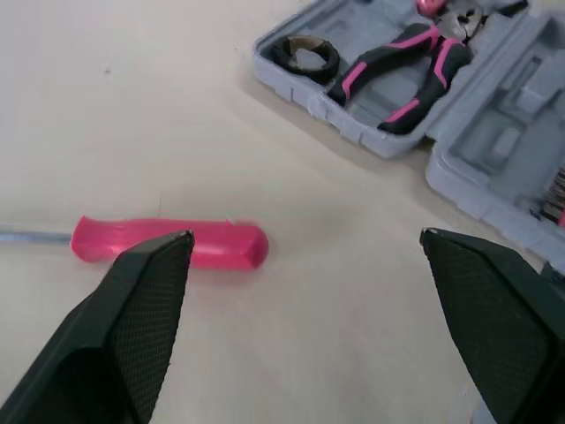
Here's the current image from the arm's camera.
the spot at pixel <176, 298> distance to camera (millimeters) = 88
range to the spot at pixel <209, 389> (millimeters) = 139
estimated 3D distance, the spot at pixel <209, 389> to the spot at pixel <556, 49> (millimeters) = 312
